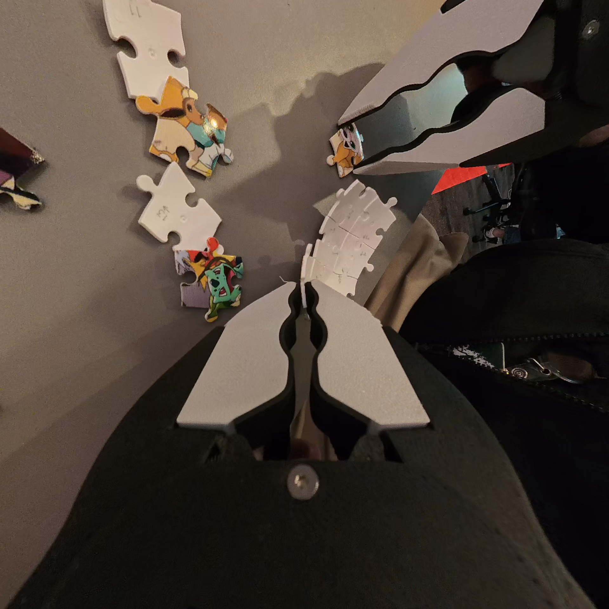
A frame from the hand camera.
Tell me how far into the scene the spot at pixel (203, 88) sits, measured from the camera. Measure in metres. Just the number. 0.110
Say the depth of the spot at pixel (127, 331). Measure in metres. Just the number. 0.100
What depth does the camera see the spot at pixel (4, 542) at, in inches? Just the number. 3.2
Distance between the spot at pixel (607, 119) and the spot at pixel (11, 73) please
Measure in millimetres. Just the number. 249
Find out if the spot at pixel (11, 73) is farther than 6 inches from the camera no
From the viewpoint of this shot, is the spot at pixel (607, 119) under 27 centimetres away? yes
